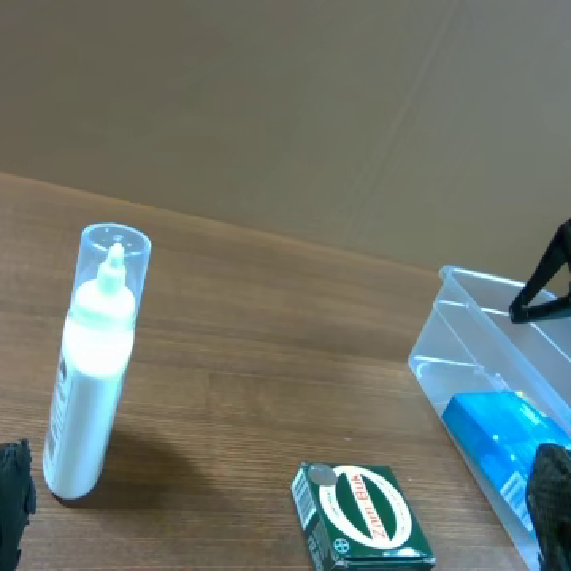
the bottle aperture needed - 1.1 in
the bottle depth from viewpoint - 8.6 in
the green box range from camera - 11.1 in
